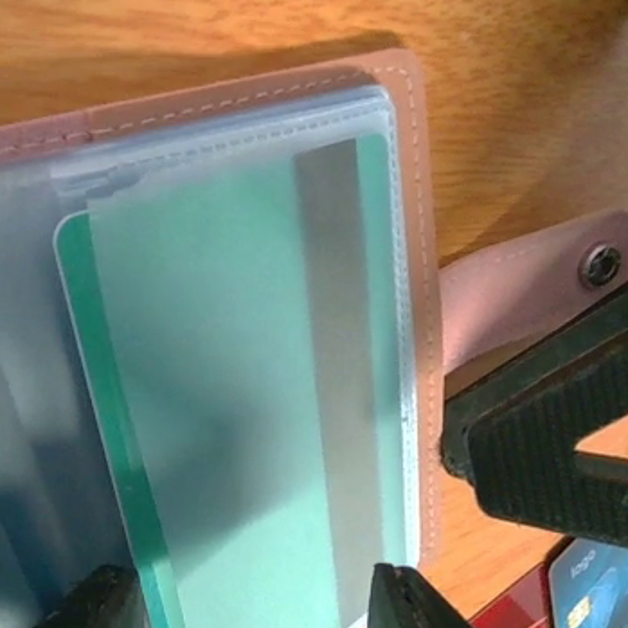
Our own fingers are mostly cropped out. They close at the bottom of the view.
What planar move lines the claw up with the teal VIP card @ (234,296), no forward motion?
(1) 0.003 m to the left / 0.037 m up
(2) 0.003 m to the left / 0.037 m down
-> 1
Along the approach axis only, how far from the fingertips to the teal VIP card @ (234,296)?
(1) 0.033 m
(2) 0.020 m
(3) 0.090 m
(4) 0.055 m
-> 2
